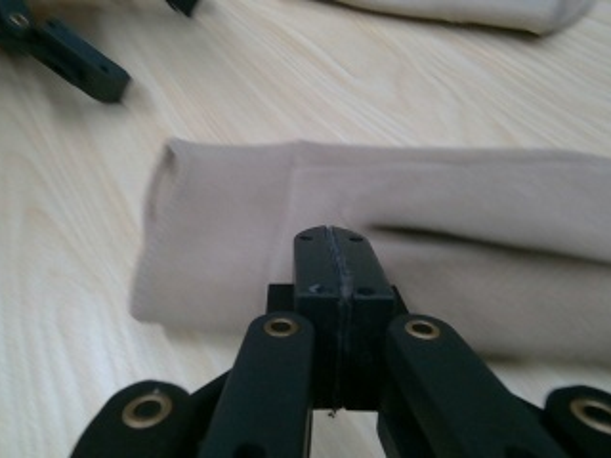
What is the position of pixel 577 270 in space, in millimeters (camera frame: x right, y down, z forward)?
(69, 10, 108)

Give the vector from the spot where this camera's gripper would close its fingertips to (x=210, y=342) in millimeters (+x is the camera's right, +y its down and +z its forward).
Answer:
(-33, 29, 14)

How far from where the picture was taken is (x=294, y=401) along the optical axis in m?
0.054

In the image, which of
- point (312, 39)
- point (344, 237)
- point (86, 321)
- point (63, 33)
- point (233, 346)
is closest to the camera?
point (344, 237)

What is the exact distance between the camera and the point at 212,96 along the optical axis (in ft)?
0.682

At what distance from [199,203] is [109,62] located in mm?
90

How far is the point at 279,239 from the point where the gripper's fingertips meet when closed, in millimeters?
40

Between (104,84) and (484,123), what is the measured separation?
175mm

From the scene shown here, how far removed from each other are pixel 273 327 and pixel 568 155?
0.498 ft

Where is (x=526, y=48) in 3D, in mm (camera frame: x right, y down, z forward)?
(109, -90, 210)

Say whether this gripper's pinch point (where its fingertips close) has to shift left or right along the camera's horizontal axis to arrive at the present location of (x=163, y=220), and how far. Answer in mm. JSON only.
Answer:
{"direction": "left", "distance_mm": 60}

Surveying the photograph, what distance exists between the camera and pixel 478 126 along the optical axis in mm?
184

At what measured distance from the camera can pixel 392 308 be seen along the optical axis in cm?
7.5

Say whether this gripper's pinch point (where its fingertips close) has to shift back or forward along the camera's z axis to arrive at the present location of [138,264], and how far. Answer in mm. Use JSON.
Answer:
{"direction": "forward", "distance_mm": 40}

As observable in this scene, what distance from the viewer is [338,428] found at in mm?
106

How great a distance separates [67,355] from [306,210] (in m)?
0.100

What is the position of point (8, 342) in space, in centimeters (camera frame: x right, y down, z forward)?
(-10.7, 4.1, 14.3)

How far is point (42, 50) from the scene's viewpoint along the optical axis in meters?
0.182

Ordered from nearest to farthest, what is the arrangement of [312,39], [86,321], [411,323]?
[411,323]
[86,321]
[312,39]

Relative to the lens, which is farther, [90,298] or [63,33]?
[63,33]

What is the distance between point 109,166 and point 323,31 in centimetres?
13.6

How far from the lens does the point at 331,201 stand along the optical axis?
0.163 metres

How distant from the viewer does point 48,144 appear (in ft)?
0.651

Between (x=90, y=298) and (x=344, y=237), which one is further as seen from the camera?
(x=90, y=298)

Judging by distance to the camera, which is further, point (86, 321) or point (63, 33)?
point (63, 33)

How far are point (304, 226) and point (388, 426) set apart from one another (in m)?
0.092

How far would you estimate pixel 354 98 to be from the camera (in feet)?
0.652
